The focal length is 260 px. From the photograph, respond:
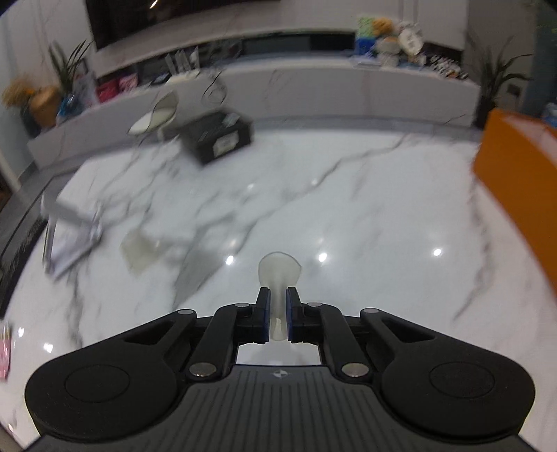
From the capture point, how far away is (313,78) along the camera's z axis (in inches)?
47.00

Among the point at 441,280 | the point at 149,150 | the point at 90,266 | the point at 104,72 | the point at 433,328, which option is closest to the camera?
the point at 433,328

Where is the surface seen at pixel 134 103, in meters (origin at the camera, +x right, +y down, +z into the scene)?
(-0.890, -0.793, 1.265)

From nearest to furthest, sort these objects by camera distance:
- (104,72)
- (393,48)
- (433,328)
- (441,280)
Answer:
(433,328)
(441,280)
(393,48)
(104,72)

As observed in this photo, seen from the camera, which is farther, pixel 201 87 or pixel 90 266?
pixel 201 87

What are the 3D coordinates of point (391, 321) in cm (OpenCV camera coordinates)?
(4.0, 3.2, 8.4)

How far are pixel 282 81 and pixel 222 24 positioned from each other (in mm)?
561

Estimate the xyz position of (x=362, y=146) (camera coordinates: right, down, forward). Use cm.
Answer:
(13.5, -14.2, 39.6)

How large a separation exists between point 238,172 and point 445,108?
1.51 meters

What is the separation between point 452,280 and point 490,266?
6.5 cm

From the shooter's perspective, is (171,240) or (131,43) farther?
(131,43)

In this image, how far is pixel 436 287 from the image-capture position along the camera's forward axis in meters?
0.22

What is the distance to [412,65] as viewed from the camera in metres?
1.15

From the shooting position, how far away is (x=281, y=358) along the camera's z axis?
199mm

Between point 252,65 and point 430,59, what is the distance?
3.746 ft

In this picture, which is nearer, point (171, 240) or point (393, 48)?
point (171, 240)

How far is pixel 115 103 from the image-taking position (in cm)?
124.8

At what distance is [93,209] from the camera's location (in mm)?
364

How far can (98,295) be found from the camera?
252mm

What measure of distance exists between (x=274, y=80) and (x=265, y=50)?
320 mm

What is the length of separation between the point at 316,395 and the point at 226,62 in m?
1.71

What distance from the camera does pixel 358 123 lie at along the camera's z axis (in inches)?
51.10

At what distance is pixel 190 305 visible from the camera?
0.24 meters
